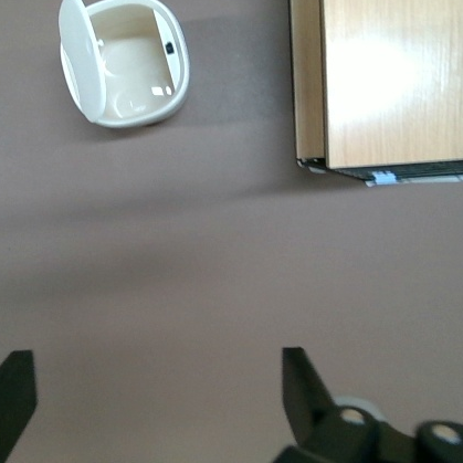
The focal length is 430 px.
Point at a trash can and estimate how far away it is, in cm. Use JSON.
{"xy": [124, 59], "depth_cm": 57.2}
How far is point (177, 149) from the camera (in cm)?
59.0
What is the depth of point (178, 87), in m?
0.449
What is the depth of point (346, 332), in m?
0.612
